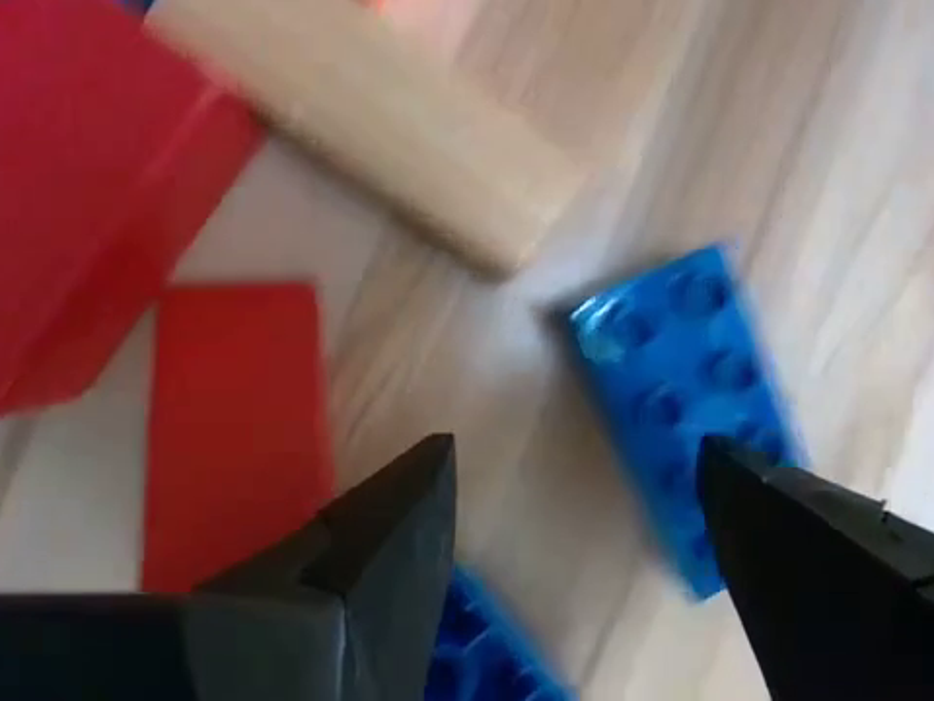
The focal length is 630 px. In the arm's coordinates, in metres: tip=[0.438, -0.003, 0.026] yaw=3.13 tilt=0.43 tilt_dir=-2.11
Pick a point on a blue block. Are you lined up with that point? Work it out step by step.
Blue block: at (670, 351)
Where the gripper would land: (550, 443)
Gap right in the image ≈ 0.020 m
Gap up in the image ≈ 0.020 m
Image right, in the arm's axes = (cos(yaw), sin(yaw)) = (cos(3.13), sin(3.13)) = (-1.000, 0.012)
Image up, in the arm's axes = (-sin(yaw), cos(yaw)) = (-0.012, -1.000)
Move = gap right × image right + gap up × image up = 0.020 × (-1.000, 0.012) + 0.020 × (-0.012, -1.000) = (-0.020, -0.020) m
New position = tip + move = (0.438, -0.003) + (-0.020, -0.020) = (0.418, -0.023) m
Length of the move = √((-0.020)² + (-0.020)²) = 0.028 m
Lined up (within 0.02 m)? 0.028 ≥ 0.02, so no
